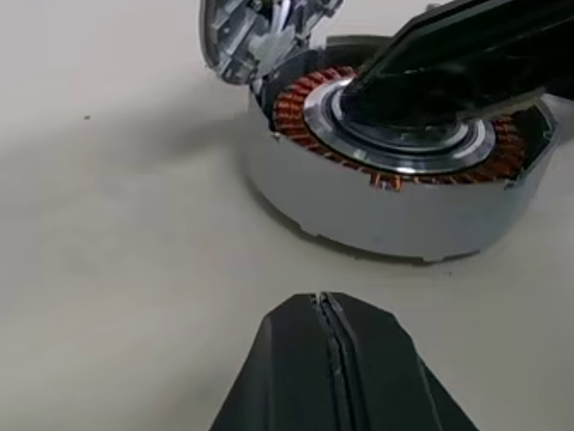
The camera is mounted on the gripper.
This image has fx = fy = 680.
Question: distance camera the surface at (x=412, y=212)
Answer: Roughly 7.1in.

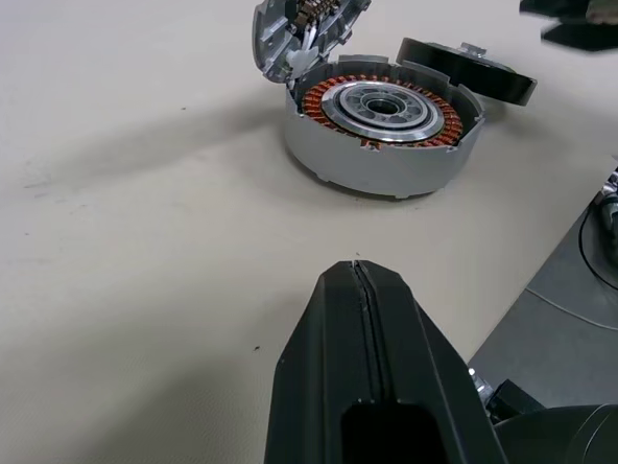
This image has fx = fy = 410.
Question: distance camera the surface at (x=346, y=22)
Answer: Roughly 7.9in.

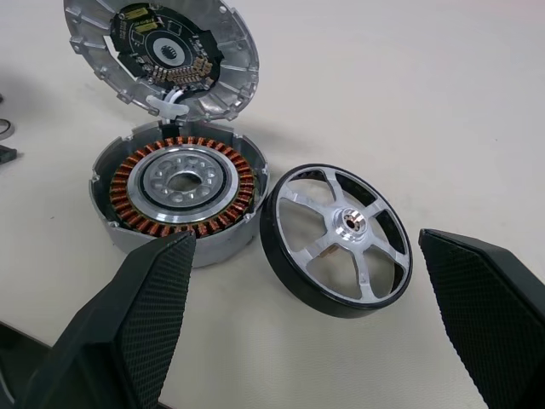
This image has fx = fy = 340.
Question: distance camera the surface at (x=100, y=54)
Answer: Roughly 6.8in.

